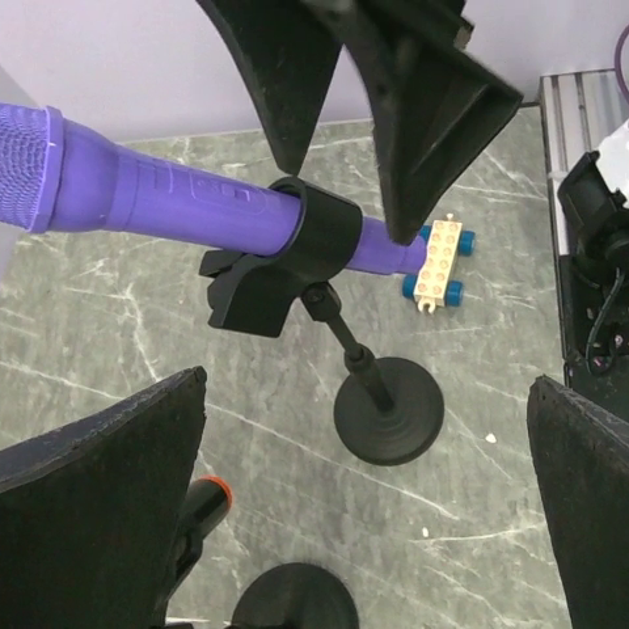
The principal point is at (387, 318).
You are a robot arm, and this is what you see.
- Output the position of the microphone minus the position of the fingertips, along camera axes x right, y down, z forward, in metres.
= (-0.123, -0.070, 0.057)
